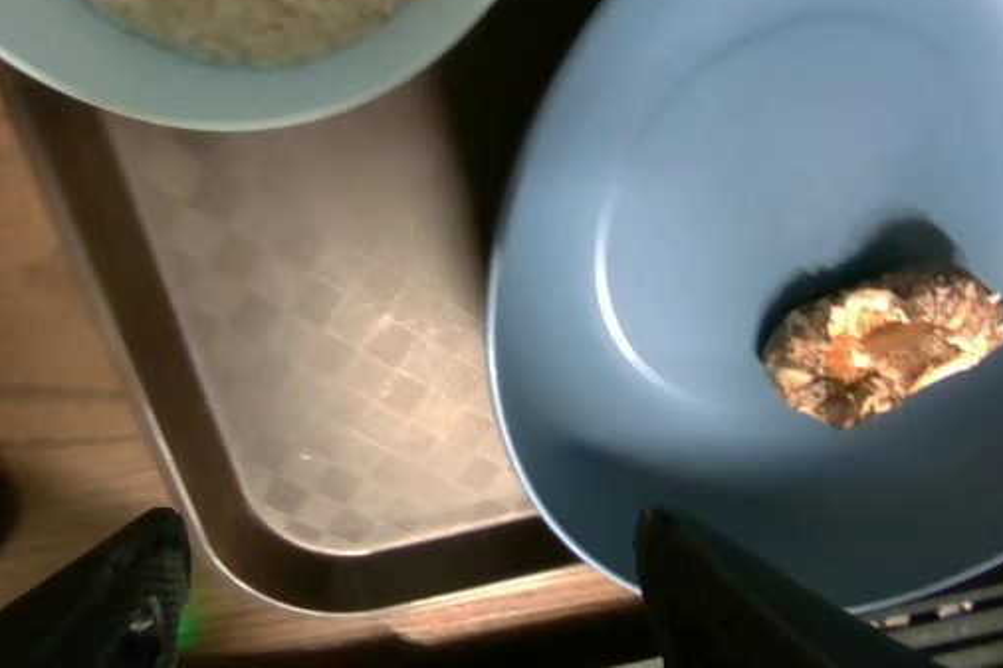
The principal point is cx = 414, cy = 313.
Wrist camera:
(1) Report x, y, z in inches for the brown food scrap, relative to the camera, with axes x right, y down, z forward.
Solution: 5.1, 0.3, 7.1
